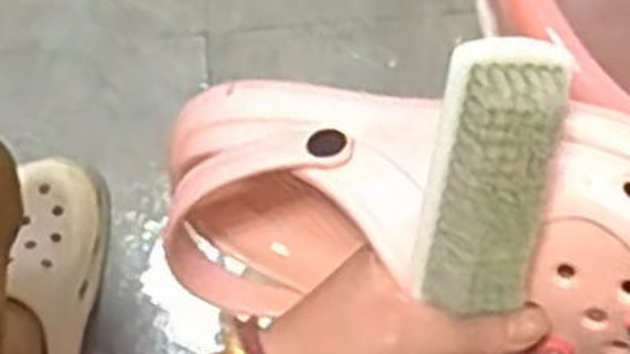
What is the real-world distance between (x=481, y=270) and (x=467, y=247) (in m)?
0.01

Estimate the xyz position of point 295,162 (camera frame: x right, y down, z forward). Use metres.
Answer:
(-0.008, -0.006, 0.424)

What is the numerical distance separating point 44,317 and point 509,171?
503 mm

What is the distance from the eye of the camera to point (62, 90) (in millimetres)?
874

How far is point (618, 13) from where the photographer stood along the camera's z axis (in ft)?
1.88

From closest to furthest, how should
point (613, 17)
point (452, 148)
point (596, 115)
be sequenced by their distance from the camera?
point (452, 148) < point (596, 115) < point (613, 17)

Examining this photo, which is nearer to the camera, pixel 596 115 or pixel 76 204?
pixel 596 115

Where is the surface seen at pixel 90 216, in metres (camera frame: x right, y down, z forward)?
(-0.168, 0.030, 0.821)

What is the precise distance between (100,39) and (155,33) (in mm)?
45

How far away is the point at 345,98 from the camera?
44.4 centimetres

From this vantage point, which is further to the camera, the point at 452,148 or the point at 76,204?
the point at 76,204

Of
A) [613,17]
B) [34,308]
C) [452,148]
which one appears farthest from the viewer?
[34,308]

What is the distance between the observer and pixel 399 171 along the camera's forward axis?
1.381 ft

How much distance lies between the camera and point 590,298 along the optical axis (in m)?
0.40

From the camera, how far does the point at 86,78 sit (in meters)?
0.88

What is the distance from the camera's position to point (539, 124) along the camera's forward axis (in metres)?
0.35

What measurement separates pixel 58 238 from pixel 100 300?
5.8 cm

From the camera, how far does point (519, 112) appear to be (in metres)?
0.34

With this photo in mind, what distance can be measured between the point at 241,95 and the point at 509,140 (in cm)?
15.0

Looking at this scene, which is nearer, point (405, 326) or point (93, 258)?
point (405, 326)

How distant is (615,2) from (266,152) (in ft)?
0.80

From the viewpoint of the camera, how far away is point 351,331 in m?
0.39

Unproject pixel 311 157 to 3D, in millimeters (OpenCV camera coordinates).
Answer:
(-1, -8, 424)
